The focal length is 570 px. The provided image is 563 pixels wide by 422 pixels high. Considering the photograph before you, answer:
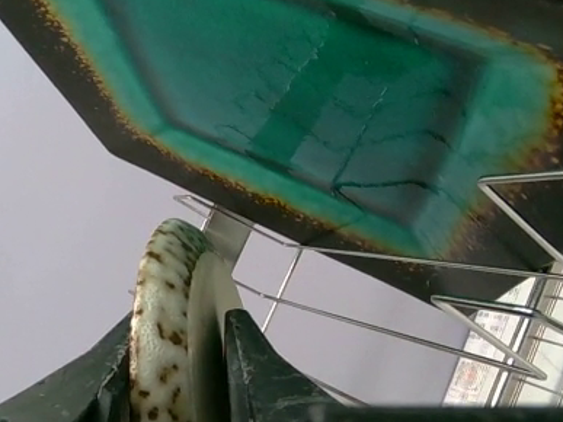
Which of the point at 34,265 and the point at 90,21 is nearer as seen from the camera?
the point at 90,21

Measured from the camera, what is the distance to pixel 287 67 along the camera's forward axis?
161 millimetres

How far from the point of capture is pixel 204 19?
15.9 centimetres

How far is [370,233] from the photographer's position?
238mm

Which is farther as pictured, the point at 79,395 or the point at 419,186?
the point at 419,186

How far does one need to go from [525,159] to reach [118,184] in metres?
0.357

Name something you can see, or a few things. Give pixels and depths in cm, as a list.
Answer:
- small plate (166, 399): 9.8 cm

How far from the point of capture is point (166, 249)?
0.124 meters

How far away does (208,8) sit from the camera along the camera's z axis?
0.502 ft

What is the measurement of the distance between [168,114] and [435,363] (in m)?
0.471

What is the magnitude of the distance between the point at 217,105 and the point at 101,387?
0.132 meters

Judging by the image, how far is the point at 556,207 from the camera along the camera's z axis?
154 mm

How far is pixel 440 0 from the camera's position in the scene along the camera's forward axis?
0.370ft

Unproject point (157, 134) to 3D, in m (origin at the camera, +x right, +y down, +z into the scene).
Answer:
(-0.056, -0.034, 0.255)

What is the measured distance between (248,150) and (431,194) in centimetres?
7.4

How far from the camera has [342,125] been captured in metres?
0.174

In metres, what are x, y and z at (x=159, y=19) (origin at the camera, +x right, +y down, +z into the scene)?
(-0.036, -0.056, 0.170)

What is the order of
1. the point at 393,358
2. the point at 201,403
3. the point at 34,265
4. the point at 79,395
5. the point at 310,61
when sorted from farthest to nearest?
the point at 393,358, the point at 34,265, the point at 310,61, the point at 201,403, the point at 79,395
